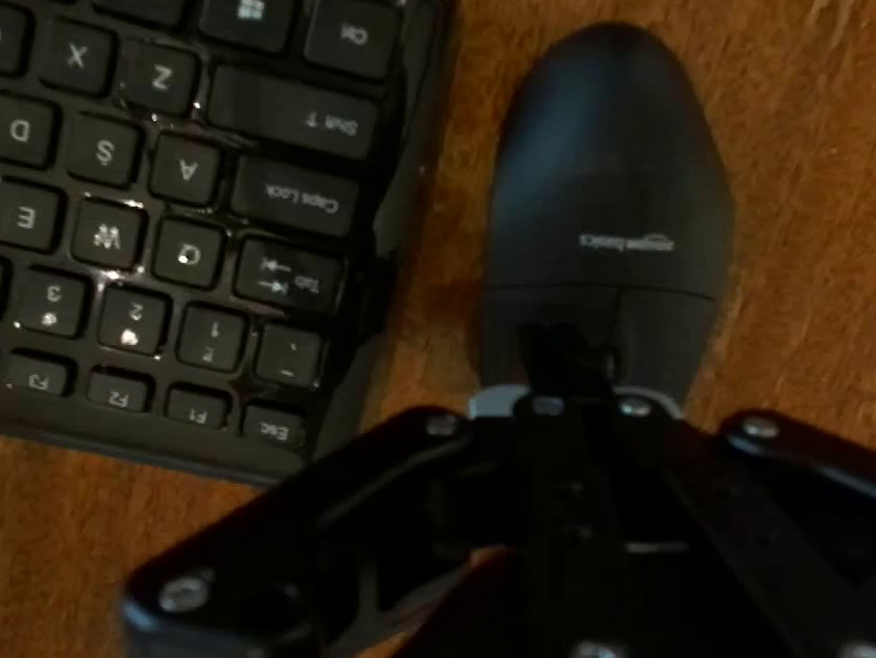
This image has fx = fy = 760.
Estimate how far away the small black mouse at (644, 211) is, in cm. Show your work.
Real size ≈ 5.8 cm
Edge pixels: (492, 198), (733, 219)
Apparent size = √((733 − 492)² + (219 − 198)²) = 242 px
Depth = focal length × real size ÷ apparent size = 760 × 5.8 ÷ 242 = 18.2 cm
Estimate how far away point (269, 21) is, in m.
0.171
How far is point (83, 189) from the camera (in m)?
0.176
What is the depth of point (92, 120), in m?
0.171
